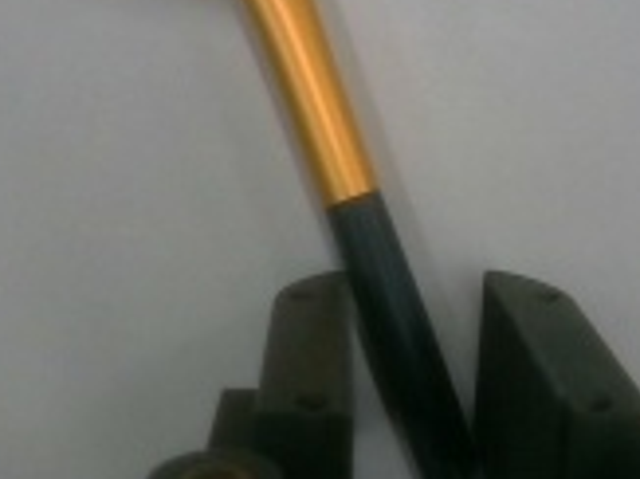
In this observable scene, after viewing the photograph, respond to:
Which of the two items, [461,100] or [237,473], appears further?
[461,100]

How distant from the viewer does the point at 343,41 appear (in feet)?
0.362

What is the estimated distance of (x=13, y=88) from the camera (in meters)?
0.112

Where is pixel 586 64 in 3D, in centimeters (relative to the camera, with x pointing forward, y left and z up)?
(11.0, -3.4, 2.2)

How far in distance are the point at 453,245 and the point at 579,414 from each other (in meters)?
0.041

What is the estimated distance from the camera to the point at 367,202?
96 millimetres

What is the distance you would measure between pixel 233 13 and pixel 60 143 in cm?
2.8

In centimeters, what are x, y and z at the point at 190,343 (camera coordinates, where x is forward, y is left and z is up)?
(11.1, 1.7, -1.4)

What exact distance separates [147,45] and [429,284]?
0.048 meters

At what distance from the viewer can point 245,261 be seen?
11.1 cm

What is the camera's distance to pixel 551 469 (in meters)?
0.070

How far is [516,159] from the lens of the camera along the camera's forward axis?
11.0cm

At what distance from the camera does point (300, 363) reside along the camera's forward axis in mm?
76

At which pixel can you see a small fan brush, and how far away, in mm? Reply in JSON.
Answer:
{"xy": [304, 53], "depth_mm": 92}

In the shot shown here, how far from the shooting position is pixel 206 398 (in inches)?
4.35

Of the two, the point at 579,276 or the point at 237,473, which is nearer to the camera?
the point at 237,473

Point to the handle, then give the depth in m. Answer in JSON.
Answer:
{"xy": [410, 347], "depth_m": 0.091}

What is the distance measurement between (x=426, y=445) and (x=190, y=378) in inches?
1.36
